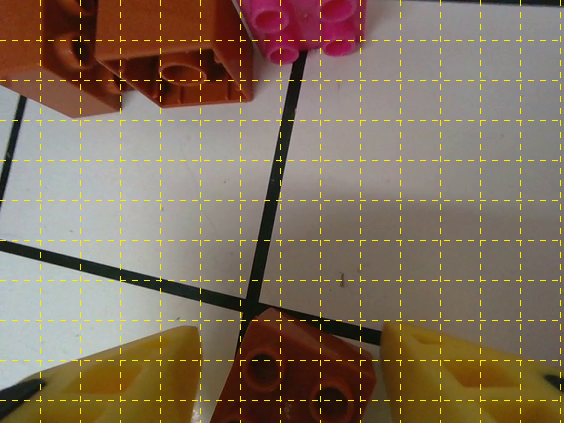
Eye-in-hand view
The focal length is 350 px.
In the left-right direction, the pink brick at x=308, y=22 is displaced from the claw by 0.2 inches to the right.
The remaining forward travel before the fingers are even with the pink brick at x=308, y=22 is 1.4 inches.
